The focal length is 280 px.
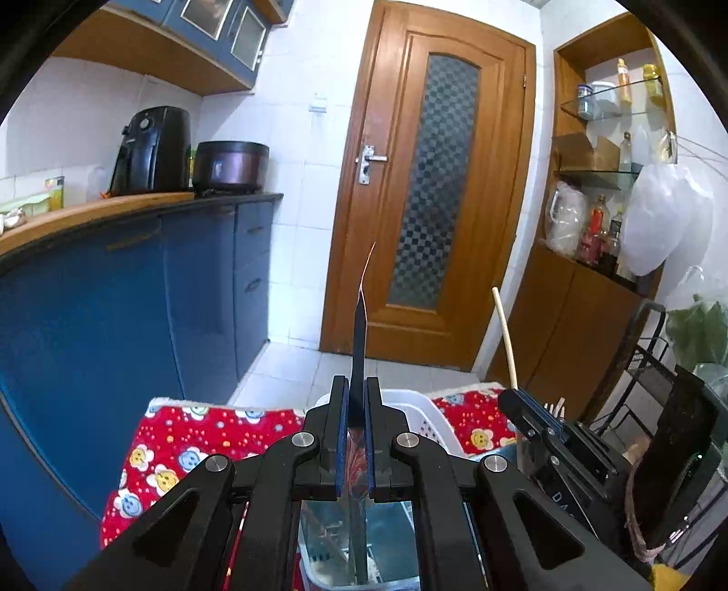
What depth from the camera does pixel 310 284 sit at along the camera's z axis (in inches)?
53.65

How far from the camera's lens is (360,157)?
108.9 centimetres

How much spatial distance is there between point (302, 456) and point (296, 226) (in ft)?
4.227

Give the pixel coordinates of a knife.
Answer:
(362, 328)

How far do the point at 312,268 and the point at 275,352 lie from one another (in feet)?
1.584

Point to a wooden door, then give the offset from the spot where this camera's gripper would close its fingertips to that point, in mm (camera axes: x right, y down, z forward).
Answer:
(437, 182), offset (353, -612, 998)

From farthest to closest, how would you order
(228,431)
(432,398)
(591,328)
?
(591,328), (432,398), (228,431)

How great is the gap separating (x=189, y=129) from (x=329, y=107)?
0.650 meters

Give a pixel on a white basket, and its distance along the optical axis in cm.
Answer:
(423, 418), 28.7 cm

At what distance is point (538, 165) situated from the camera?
3.372 ft

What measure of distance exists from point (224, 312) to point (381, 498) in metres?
0.963

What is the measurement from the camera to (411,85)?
93.4 cm

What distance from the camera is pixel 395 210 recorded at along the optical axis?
118.3 cm

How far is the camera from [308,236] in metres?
1.266

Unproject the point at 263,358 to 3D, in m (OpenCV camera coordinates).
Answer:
(-0.482, 0.239, 1.354)

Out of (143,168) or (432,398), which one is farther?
(143,168)

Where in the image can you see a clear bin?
(319,537)

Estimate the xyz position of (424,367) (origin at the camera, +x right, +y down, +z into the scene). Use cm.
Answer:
(36.3, 30.6, 150.5)

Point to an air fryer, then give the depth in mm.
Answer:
[153,150], 524 mm

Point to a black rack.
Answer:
(660, 387)

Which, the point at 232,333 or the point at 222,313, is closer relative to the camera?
the point at 222,313

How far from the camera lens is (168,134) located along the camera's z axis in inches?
21.52

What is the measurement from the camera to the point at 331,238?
1.269 metres
